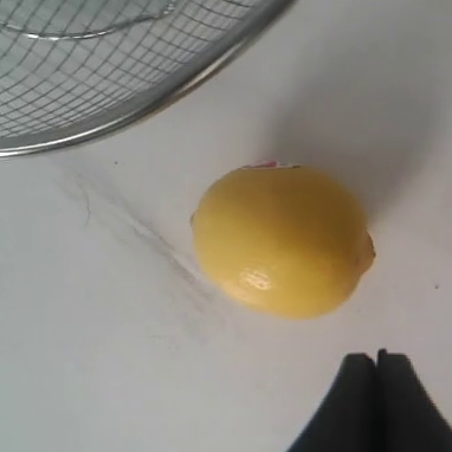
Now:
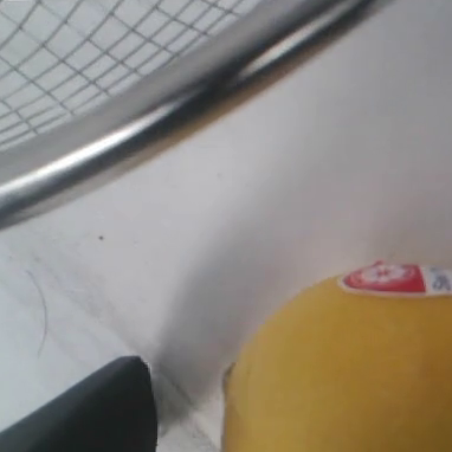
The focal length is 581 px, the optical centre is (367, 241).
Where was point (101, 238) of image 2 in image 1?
[116, 163]
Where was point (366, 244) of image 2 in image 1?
[259, 159]
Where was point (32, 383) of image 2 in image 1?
[83, 242]
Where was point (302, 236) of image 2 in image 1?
[225, 156]
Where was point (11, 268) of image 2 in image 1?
[66, 180]
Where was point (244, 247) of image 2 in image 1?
[194, 164]
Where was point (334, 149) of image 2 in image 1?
[239, 110]
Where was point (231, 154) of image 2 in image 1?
[184, 115]
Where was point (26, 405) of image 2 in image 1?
[80, 254]
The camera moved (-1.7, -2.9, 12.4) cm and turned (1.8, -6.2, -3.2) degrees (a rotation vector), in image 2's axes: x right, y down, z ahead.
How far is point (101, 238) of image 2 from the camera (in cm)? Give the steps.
In image 1: (116, 163)
Lens distortion: small
Corrected for the turn = (116, 163) rotated by (-1.8, 6.2, 3.2) degrees = (192, 173)
Disparity in x = 192 - 101 = 91 px
Pixels from centre = 192 - 367 = -175 px
Depth = (focal length * move right - pixels from centre * move ahead) / disparity = (581 * (-1.7) - (-175) * 12.4) / 91 = (-987.7 - (-2170)) / 91 = 1182.3 / 91 = 13.0 cm
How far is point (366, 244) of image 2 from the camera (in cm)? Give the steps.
In image 1: (259, 159)
Lens distortion: small
Corrected for the turn = (259, 159) rotated by (-1.8, 6.2, 3.2) degrees = (327, 174)
Disparity in y = 174 - 244 = -70 px
Pixels from centre = 174 - 241 = -67 px
Depth = (focal length * move down - pixels from centre * move ahead) / disparity = (581 * (-2.9) - (-67) * 12.4) / (-70) = (-1684.9 - (-830.8)) / (-70) = -854.1 / (-70) = 12.2 cm
